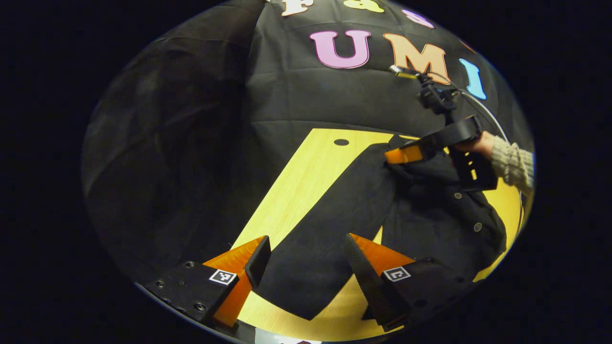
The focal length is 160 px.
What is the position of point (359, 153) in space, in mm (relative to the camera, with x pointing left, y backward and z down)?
(-157, -422, -69)

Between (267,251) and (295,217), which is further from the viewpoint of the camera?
(295,217)

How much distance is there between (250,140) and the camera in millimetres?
809

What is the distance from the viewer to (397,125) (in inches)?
24.12

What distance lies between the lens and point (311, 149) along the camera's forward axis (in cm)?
45.6

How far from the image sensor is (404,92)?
497 mm

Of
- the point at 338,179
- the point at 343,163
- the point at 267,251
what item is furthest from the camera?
the point at 343,163

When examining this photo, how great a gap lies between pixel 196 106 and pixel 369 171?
58.5 cm

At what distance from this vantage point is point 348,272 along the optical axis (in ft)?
0.52

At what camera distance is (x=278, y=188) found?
0.32 m

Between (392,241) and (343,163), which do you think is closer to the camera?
(392,241)

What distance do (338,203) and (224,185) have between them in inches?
20.95

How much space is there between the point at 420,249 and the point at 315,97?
2.580 feet

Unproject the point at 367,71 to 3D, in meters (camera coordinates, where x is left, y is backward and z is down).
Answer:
(-0.289, -0.510, -0.546)

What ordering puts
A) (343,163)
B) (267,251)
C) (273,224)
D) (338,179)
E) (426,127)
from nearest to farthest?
(267,251)
(273,224)
(338,179)
(343,163)
(426,127)

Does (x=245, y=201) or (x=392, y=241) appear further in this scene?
(x=245, y=201)

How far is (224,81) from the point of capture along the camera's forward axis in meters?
0.47

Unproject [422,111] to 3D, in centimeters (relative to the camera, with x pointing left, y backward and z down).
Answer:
(-56.9, -50.6, -34.4)

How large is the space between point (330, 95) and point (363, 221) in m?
0.68

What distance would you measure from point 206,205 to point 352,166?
52.1 cm

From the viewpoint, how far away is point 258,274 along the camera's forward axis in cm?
8.7

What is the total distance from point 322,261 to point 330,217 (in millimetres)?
87

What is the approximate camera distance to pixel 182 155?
1.151 ft
